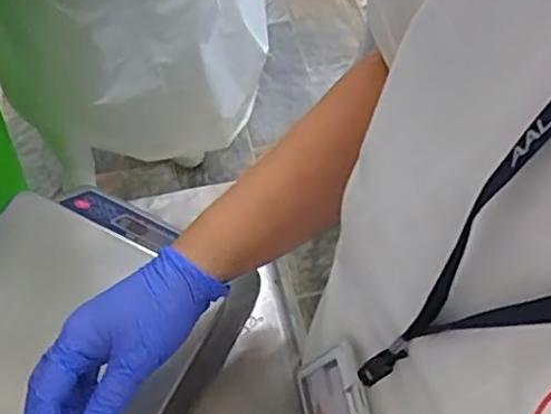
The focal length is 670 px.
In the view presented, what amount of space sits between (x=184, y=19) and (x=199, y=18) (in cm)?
2.8

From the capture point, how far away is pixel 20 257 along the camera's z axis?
56.7 centimetres

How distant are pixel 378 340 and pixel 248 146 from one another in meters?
1.32

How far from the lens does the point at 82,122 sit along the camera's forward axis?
114.6 cm

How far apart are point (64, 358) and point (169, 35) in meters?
0.80

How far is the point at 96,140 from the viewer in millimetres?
1215

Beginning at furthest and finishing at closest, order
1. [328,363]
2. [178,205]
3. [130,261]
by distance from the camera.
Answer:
[178,205] > [130,261] > [328,363]

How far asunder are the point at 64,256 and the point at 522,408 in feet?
1.40

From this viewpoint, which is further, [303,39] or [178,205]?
[303,39]

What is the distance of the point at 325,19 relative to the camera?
73.71 inches

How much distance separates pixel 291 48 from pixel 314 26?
0.11 metres

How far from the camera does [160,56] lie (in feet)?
3.67

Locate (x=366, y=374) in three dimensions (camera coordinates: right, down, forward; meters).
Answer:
(0.047, 0.089, 0.363)

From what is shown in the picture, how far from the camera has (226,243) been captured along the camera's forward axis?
0.42m

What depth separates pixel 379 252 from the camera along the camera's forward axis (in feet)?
1.09

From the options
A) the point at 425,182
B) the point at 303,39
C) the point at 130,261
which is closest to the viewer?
the point at 425,182

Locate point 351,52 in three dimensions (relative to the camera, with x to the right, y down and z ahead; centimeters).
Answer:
(20.0, -42.1, 186.7)

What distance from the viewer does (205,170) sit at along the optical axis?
62.67 inches

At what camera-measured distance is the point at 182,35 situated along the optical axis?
1113 mm

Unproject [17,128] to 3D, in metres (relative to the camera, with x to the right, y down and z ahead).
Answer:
(-0.650, -0.199, 1.617)

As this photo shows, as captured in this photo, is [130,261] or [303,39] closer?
[130,261]

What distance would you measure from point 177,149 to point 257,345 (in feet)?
2.46
